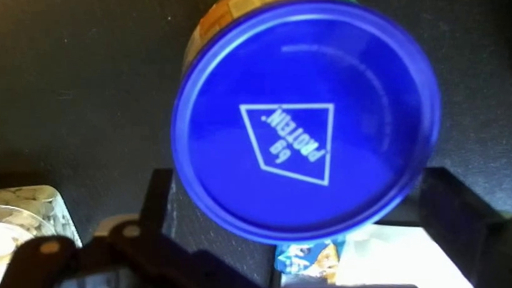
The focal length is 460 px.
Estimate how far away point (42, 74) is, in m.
0.278
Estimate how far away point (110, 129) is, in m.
0.291
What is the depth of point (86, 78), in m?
0.278
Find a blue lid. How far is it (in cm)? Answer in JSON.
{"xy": [304, 117], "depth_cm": 15.2}
